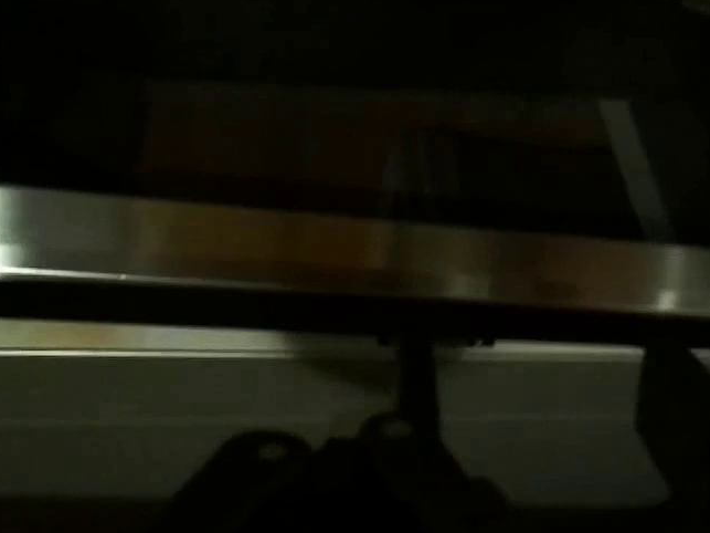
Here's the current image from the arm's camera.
1. How far away from the viewer does pixel (173, 410) sit?
About 37.5 cm.
2. How far is pixel (337, 19) from where the picture was taken?
About 44.1 cm.
3. i need the depth for pixel (366, 394)
About 37.5 cm.
4. Is pixel (506, 409) less than 16 cm out from the lens? Write 1 for yes and 0 for no.
0
5. Between pixel (287, 11) and pixel (695, 419), which is further from where the shot was taken?
Pixel (287, 11).
